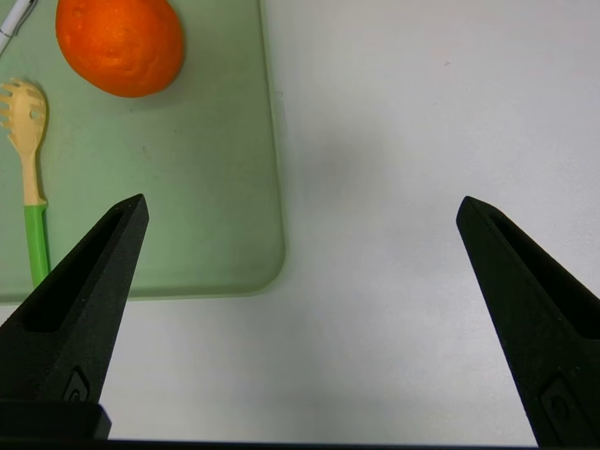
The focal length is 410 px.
**Question:** So is the green tray at pixel column 206, row 188 further from the camera than 10 cm, would you say?
**Answer:** yep

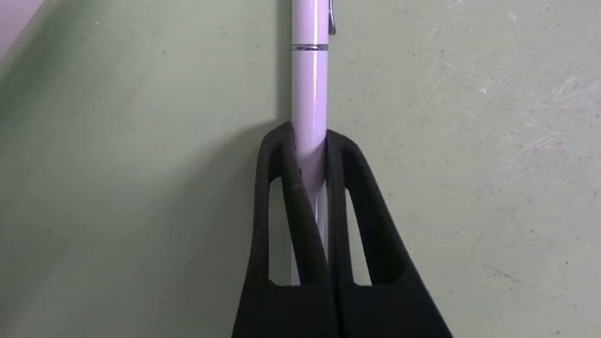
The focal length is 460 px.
**Question:** So is the point at column 69, row 257 further from the camera than 20 cm, would you say?
**Answer:** nope

